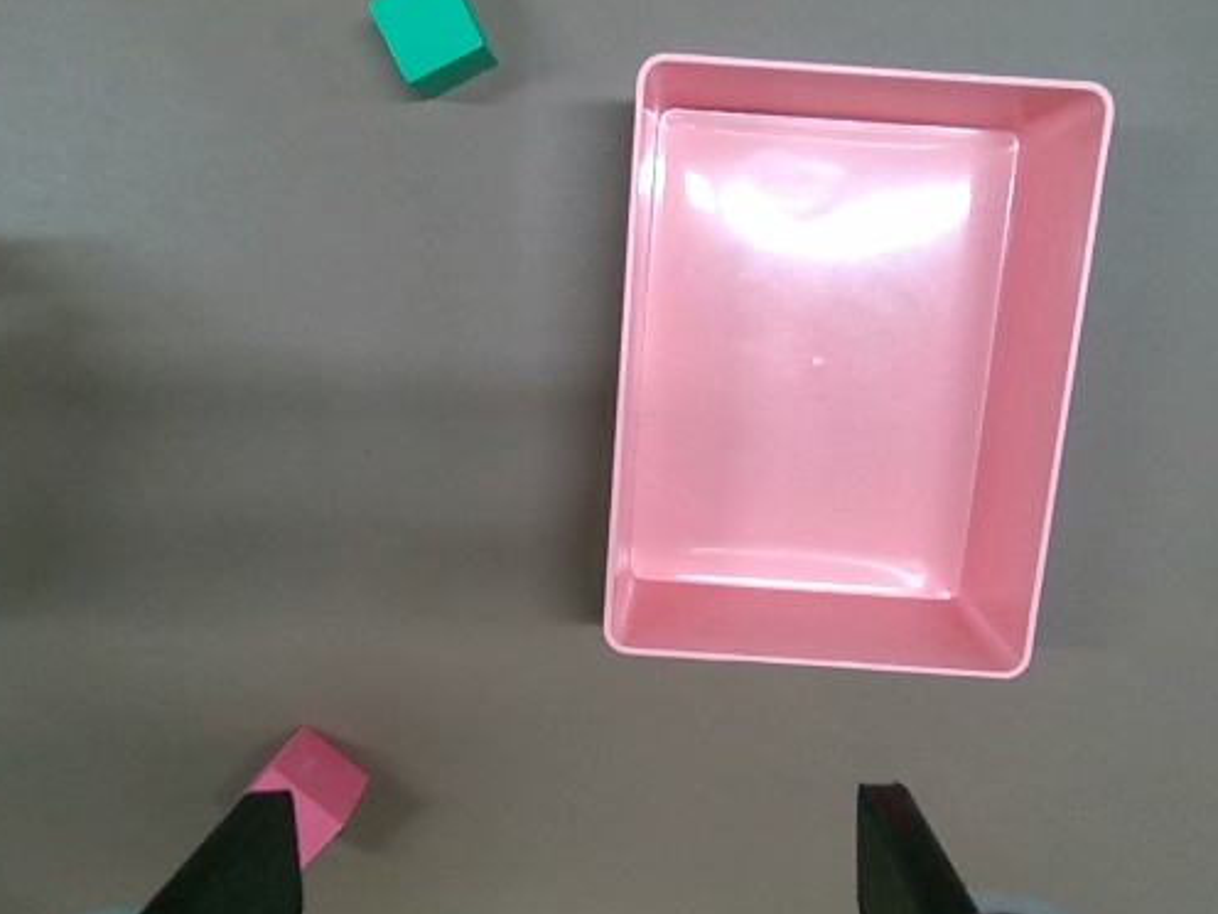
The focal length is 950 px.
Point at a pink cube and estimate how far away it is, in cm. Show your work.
Position in the image: (322, 782)
Endpoints: (271, 764), (340, 826)
Apparent size = sqrt((340 - 271)^2 + (826 - 764)^2) = 93 px
True size: about 6.1 cm
Depth = focal length * true size / apparent size = 950 * 6.1 / 93 = 62.3 cm
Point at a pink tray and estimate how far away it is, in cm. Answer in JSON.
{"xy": [858, 271], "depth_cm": 58.7}
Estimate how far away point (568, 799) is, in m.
0.665
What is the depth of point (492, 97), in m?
0.573
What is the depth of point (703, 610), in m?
0.595
